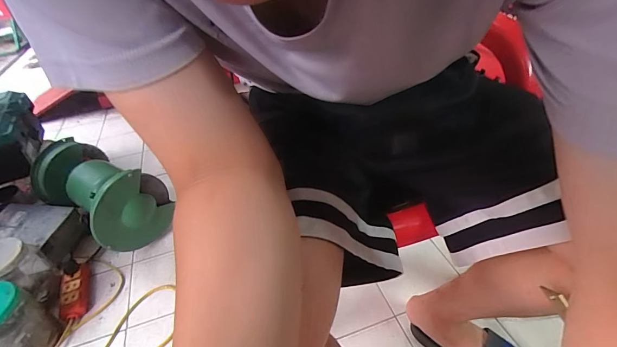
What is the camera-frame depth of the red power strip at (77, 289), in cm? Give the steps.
Opposite edges: (79, 264), (78, 319)
Real size across the line of sight ~ 13.8 cm
Size in the image = sqrt((79 - 78)**2 + (319 - 264)**2) = 55 px
Focal length ~ 340 px
Distance = focal length * real size / size in the image = 340 * 13.8 / 55 = 85.3 cm
